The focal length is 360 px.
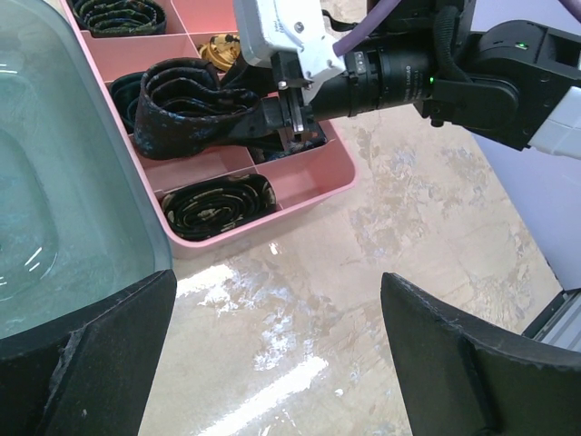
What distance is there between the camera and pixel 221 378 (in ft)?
1.179

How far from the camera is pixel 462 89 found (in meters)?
0.233

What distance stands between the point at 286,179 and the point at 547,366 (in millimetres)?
427

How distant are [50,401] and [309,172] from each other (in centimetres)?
43.1

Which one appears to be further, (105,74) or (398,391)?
(398,391)

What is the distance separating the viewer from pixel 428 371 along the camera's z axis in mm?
97

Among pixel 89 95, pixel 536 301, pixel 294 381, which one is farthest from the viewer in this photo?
pixel 536 301

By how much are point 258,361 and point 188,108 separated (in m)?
0.265

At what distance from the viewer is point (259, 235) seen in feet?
1.417

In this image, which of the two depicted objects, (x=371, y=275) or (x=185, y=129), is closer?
(x=185, y=129)

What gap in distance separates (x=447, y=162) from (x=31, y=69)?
62.6cm

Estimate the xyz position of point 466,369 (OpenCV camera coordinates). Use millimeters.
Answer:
(37, 32, 77)

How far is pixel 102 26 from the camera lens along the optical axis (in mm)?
381

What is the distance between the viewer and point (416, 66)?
26.1 cm

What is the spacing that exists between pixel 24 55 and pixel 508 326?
29.66 inches

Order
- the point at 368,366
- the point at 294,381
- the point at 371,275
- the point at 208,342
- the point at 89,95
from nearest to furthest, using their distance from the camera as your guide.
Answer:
the point at 89,95
the point at 208,342
the point at 294,381
the point at 368,366
the point at 371,275

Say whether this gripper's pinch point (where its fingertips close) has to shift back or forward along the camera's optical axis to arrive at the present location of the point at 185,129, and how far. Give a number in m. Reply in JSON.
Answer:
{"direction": "forward", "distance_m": 0.127}

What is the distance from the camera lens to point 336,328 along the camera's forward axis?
0.434 meters

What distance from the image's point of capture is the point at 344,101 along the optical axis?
27.2cm

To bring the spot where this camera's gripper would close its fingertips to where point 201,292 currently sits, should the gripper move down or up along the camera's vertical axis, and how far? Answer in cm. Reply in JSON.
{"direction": "down", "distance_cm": 5.2}

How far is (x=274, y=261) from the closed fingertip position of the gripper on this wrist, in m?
0.282

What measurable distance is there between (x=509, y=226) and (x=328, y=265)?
419mm

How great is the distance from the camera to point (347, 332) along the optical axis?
1.439 ft

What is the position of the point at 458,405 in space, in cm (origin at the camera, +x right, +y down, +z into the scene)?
(3.7, 4.2, 8.0)

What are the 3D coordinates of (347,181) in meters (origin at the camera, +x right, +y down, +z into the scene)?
(0.062, -0.048, 0.431)

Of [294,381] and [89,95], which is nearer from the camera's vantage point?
[89,95]

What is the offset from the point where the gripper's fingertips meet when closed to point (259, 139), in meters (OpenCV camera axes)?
(-0.024, -0.096, 0.162)
